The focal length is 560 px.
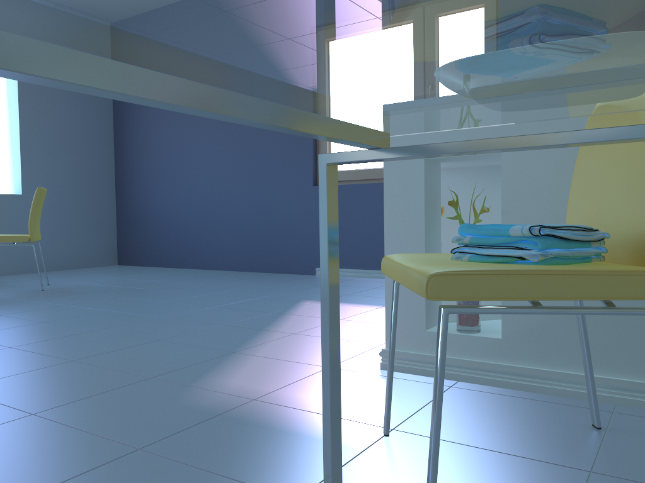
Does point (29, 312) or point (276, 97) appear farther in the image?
point (29, 312)

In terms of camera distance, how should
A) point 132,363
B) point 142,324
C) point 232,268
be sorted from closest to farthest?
point 132,363, point 142,324, point 232,268

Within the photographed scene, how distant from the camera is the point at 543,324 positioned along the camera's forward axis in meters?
1.43

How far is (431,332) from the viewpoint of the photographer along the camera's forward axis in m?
1.60

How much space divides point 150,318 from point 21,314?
0.72 meters

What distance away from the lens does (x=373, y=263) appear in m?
4.18

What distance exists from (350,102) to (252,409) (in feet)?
3.14

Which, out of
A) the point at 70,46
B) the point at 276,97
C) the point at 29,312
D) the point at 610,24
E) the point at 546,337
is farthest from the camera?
the point at 29,312

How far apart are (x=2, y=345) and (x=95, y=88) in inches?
80.3

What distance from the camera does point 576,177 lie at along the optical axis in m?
1.14

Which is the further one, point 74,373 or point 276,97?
point 74,373

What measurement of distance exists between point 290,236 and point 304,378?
3041 mm

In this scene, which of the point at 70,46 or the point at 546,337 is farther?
the point at 546,337

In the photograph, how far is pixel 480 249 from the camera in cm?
97

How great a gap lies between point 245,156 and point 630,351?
3892mm

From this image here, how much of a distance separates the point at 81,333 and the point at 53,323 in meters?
0.32

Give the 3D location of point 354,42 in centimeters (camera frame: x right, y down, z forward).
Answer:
(2, -14, 38)

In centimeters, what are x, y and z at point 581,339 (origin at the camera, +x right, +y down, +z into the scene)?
(55, 21, 118)

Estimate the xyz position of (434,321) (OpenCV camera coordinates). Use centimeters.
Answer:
(34, 24, 166)

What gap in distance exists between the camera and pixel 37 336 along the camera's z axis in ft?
7.39

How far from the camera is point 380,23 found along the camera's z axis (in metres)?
0.35

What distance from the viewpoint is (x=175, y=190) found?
209 inches

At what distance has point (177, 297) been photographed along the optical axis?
3309 millimetres
